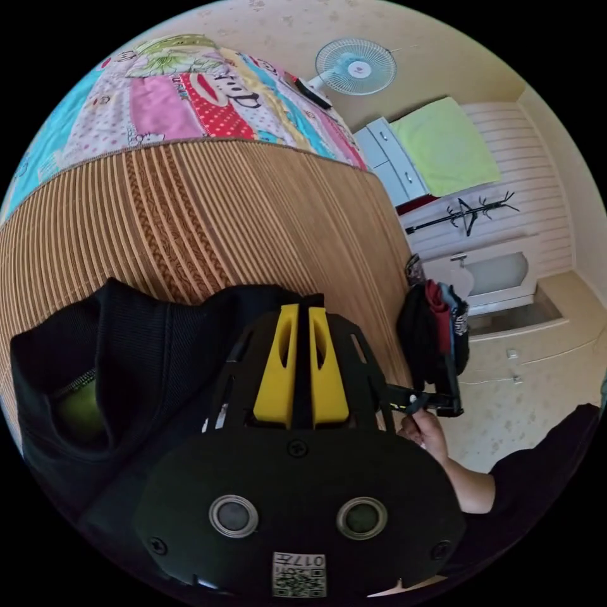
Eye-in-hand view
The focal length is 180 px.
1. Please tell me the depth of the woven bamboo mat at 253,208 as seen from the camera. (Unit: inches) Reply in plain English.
Roughly 8.9 in.
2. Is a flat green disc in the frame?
No.
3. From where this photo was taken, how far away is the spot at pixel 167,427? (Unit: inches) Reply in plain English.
It's 4.4 in away.
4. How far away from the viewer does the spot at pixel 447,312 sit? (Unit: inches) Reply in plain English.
18.0 in or so.
